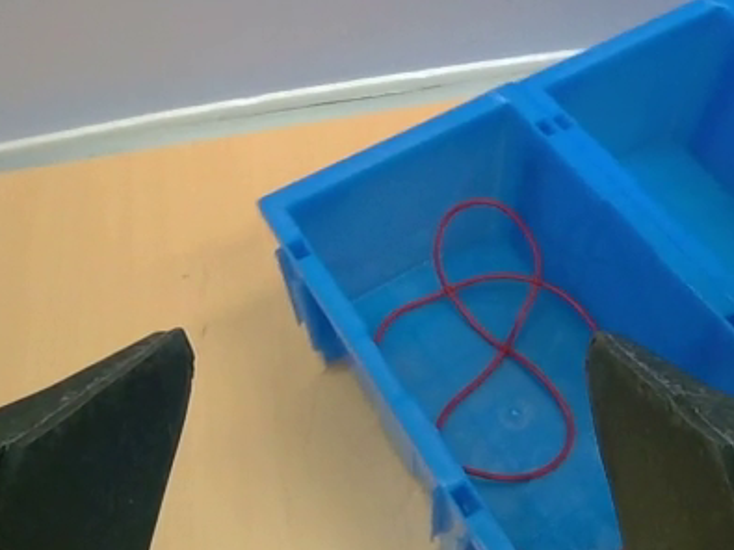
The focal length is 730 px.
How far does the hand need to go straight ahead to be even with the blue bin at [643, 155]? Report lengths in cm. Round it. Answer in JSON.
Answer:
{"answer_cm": 29}
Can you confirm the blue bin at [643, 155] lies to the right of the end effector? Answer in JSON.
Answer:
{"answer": true}
